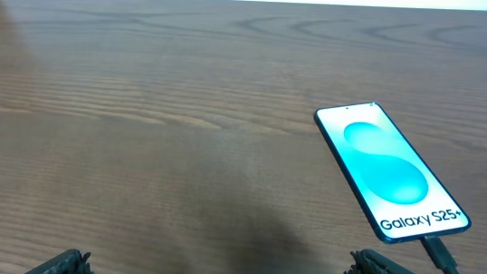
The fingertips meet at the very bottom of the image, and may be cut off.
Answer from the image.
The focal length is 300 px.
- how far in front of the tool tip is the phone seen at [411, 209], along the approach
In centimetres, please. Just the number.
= 12.8
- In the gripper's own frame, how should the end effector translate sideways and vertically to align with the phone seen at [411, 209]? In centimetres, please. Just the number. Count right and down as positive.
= (16.1, 6.6)
